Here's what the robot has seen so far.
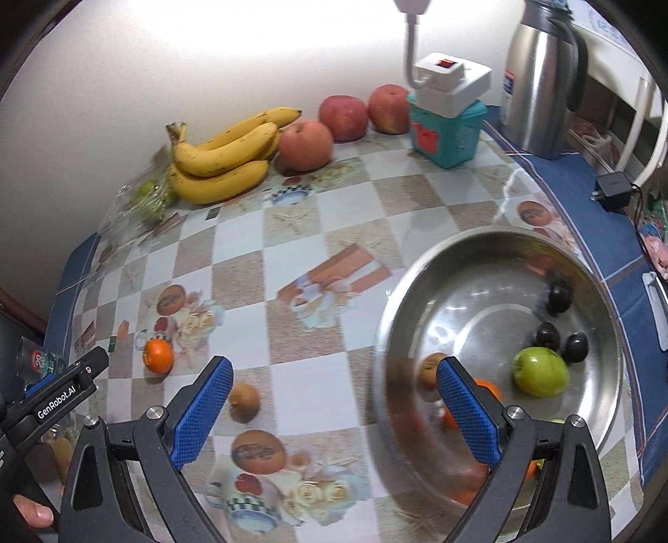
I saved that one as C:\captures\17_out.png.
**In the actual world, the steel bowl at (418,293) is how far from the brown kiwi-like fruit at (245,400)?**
15.7 centimeters.

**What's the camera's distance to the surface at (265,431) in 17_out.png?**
18.2 centimeters.

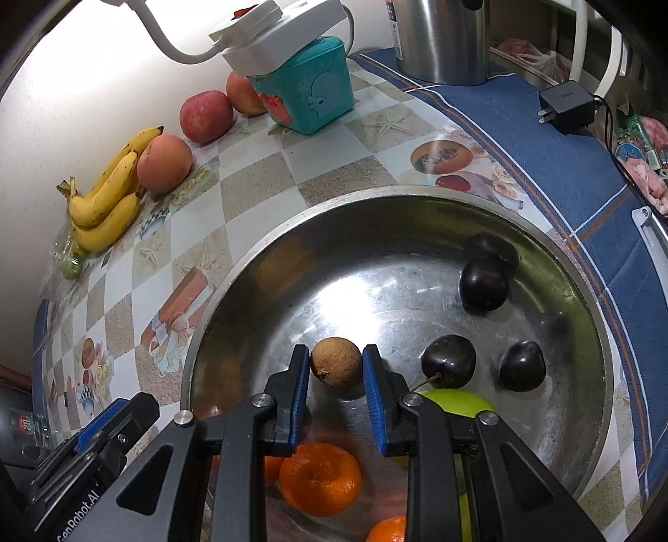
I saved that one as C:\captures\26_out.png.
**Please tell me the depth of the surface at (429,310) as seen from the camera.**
13.5 centimeters.

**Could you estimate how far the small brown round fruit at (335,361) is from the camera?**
11.3 centimeters.

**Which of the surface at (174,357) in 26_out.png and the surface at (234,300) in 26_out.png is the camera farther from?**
The surface at (174,357) in 26_out.png.

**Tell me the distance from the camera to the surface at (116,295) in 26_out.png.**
21.3 centimeters.

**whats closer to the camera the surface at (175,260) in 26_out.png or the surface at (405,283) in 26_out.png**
The surface at (405,283) in 26_out.png.

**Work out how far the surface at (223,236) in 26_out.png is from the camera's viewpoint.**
19.1 centimeters.

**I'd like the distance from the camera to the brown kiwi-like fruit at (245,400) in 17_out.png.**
17.7 centimeters.

